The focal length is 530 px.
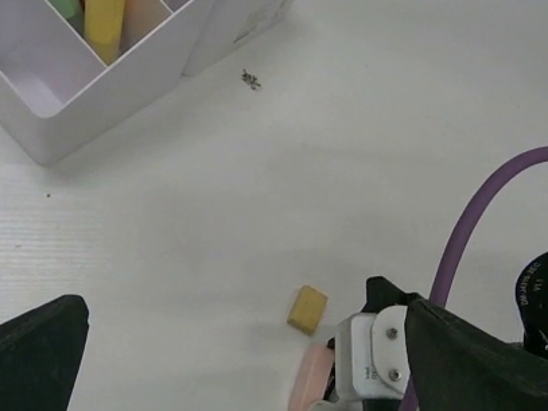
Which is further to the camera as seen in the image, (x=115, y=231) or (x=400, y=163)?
(x=400, y=163)

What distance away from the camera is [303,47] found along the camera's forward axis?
1.754ft

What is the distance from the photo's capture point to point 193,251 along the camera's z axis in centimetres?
40.5

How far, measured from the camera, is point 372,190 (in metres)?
0.50

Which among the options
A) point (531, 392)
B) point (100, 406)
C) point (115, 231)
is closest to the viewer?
point (531, 392)

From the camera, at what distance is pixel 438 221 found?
0.52 metres

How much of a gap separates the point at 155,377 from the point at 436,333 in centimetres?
28.0

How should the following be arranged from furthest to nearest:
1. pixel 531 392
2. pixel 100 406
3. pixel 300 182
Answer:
pixel 300 182 > pixel 100 406 > pixel 531 392

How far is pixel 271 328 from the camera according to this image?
0.41 metres

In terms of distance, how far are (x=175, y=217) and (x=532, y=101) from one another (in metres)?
0.48

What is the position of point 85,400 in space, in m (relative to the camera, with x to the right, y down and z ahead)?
(-0.125, 0.129, 0.335)

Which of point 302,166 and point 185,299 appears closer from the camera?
point 185,299

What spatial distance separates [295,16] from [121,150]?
0.795ft

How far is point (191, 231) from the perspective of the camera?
1.352ft

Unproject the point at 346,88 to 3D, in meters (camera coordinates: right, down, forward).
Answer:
(0.072, -0.116, 0.537)

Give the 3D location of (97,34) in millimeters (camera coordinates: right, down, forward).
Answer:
(-115, -111, 348)

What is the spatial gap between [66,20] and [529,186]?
49.4 centimetres

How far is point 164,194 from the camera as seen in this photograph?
41.5cm

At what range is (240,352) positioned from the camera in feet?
1.28

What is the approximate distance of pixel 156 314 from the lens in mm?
375

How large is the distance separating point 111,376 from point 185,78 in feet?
0.84

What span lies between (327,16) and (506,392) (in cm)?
53.1

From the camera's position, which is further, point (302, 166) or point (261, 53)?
point (261, 53)
